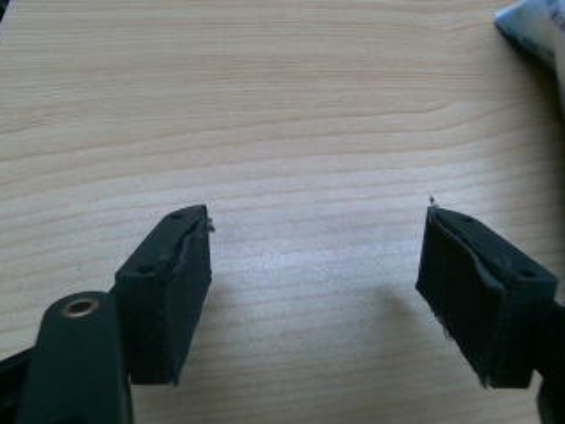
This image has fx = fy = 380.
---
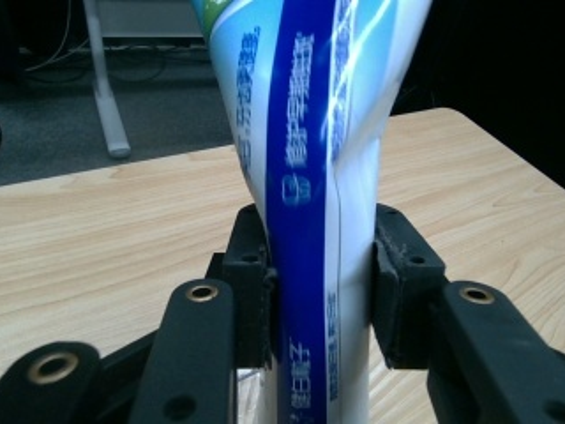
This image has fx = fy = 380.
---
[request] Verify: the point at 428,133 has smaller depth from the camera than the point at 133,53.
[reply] Yes
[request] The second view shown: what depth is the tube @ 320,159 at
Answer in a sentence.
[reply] Along the camera's viewing axis, the tube @ 320,159 is 77 mm out.
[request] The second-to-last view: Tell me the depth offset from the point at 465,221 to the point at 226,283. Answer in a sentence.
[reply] The additional distance from the camera to the point at 226,283, beyond the point at 465,221, is 26 mm.
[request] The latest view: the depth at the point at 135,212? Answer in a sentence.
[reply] The distance between the lens and the point at 135,212 is 315 mm.
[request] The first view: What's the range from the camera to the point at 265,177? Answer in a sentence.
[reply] The point at 265,177 appears at a camera distance of 133 mm.
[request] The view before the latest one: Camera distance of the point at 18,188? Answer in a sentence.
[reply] Measured from the camera, the point at 18,188 is 127 mm away.
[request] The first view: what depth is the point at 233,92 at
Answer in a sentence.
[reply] The point at 233,92 is at a depth of 154 mm.
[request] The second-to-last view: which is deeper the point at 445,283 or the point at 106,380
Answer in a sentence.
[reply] Of the point at 445,283 and the point at 106,380, the camera is farther from the point at 445,283.
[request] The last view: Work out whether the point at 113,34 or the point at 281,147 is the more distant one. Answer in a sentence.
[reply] Between the point at 113,34 and the point at 281,147, the more distant from the lens is the point at 113,34.
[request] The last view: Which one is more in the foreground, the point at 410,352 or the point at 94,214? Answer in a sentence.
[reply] Of the point at 94,214 and the point at 410,352, the one nearer the lens is the point at 410,352.
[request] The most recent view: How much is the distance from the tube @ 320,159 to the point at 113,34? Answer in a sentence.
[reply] distance from the tube @ 320,159 to the point at 113,34 is roughly 1536 mm
